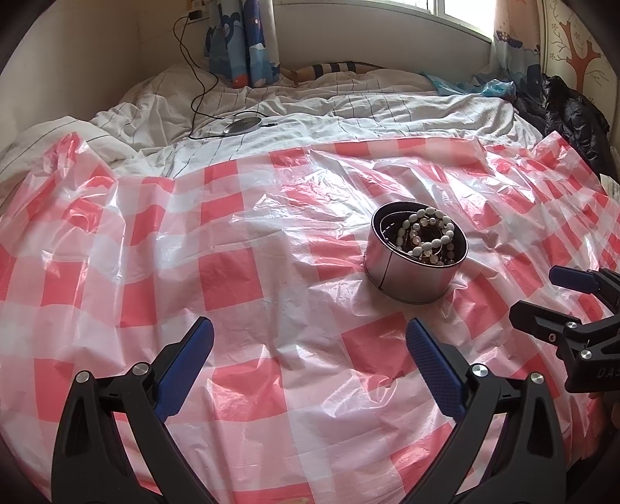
Depth reading at the red-and-white checked plastic sheet located at (232, 279)? A rough figure will do. 22 cm
Find the striped white bedding. Give the pixel, then the depth in centimetres. (348, 112), 58 cm
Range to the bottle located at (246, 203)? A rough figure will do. No bottle in view
I need to know: is the round silver metal tin over 10 cm from the camera? Yes
In this photo, does point (267, 95) lie less than 100 cm from the point the shot was taken from? Yes
